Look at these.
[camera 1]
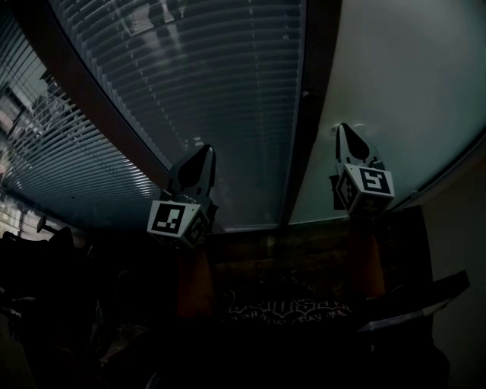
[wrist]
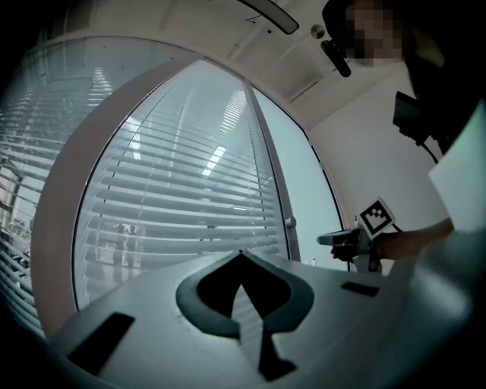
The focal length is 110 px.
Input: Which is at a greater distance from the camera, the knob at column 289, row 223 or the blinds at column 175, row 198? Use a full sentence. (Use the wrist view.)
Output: Between the knob at column 289, row 223 and the blinds at column 175, row 198, the one lying at greater depth is the knob.
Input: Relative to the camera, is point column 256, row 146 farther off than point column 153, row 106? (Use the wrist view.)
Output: Yep
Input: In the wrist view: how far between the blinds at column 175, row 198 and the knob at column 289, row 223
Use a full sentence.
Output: Measured in 3D, the distance from the blinds at column 175, row 198 to the knob at column 289, row 223 is 10.3 in.
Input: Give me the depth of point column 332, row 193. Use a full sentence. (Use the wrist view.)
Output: The range from the camera to point column 332, row 193 is 35.4 in.
